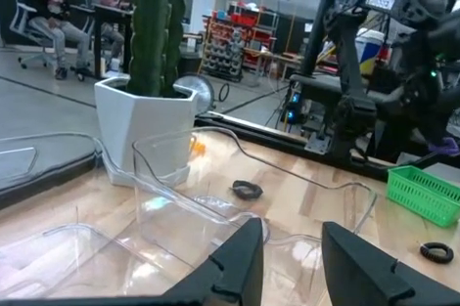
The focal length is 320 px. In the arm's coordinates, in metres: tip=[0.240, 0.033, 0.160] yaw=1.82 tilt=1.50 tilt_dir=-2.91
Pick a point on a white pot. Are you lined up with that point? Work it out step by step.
White pot: at (135, 116)
Where the gripper would land, going straight down: below the image
Gap right in the image ≈ -0.176 m
Gap up in the image ≈ 0.322 m
Image right, in the arm's axes = (cos(yaw), sin(yaw)) = (cos(1.82), sin(1.82)) = (-0.247, 0.969)
Image up, in the arm's axes = (-sin(yaw), cos(yaw)) = (-0.969, -0.247)
Move = gap right × image right + gap up × image up = -0.176 × (-0.247, 0.969) + 0.322 × (-0.969, -0.247) = (-0.269, -0.250) m
Goal = tip + move = (0.240, 0.033) + (-0.269, -0.250) = (-0.029, -0.217) m
Distance to move = √((-0.269)² + (-0.250)²) = 0.367 m
Lined up (within 0.02 m)? 0.367 ≥ 0.02, so no
